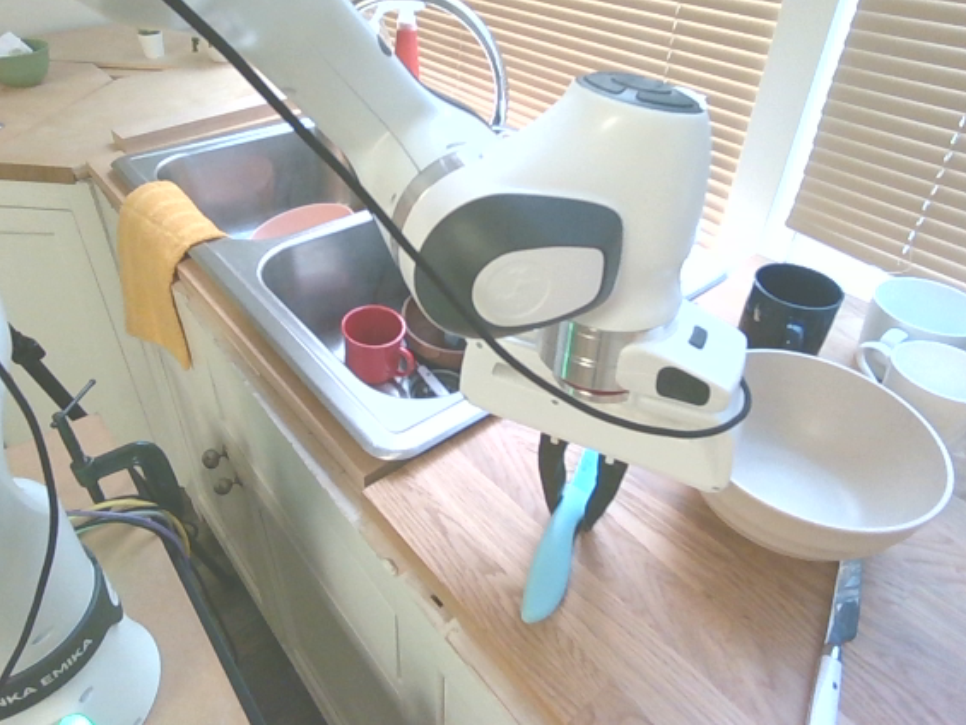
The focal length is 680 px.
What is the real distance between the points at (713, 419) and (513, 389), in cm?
13.8
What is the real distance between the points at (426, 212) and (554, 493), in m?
0.290
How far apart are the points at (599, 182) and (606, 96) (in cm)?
4.2
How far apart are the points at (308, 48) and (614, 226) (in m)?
0.185
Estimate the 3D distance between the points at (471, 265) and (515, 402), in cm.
19.6
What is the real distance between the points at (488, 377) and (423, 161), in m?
0.186
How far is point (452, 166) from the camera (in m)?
0.349
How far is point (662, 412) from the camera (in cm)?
43.4
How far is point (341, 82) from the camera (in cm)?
37.7
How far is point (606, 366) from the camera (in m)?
0.406
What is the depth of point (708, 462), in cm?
43.1
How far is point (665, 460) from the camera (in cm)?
44.9
